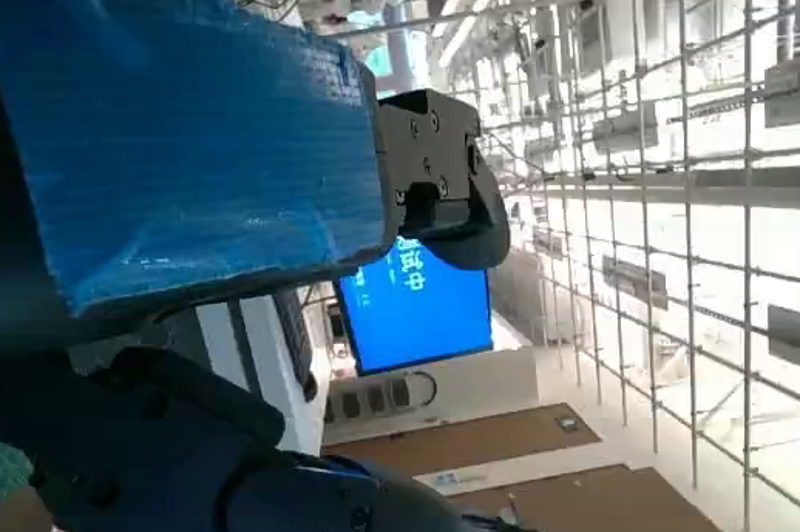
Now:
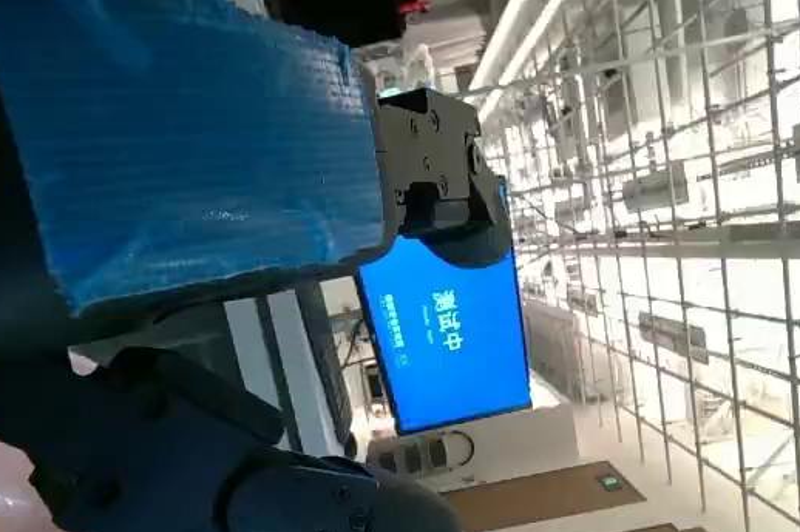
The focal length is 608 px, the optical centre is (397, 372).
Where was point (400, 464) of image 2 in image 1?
[363, 404]
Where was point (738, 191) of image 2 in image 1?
[707, 136]
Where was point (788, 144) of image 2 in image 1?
[759, 87]
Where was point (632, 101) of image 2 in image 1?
[607, 36]
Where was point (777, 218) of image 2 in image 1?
[743, 164]
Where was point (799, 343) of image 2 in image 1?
[754, 290]
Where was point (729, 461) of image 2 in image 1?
[682, 405]
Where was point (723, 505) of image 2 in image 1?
[674, 446]
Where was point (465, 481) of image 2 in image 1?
[428, 421]
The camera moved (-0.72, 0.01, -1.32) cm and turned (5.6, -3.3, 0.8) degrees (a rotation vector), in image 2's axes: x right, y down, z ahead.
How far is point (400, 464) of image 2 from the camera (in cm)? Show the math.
Same point in image 1: (363, 404)
Lens distortion: small
Without the rotation = (363, 404) rotated by (-5.6, 3.3, -0.8) degrees = (399, 464)
Disparity in x = 399 - 400 = -1 px, too small to triangulate
Estimated depth ≈ 447.2 cm
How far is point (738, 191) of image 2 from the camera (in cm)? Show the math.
Same point in image 1: (707, 136)
Lens distortion: small
Without the rotation = (707, 136) rotated by (-5.6, 3.3, -0.8) degrees = (738, 191)
Disparity in x = 738 - 738 = 0 px, too small to triangulate
Estimated depth ≈ 287.4 cm
